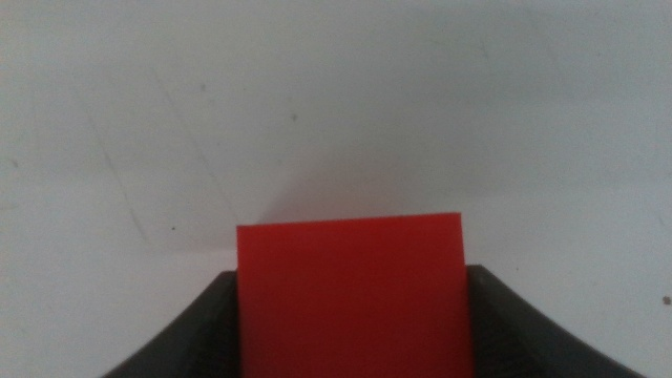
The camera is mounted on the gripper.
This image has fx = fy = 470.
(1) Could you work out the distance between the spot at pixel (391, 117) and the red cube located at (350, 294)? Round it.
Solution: 3 in
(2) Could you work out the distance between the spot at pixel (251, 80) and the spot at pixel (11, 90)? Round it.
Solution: 3 in
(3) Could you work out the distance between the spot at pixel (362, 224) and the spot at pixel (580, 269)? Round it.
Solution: 4 in
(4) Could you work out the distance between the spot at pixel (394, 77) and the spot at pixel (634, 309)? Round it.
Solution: 5 in
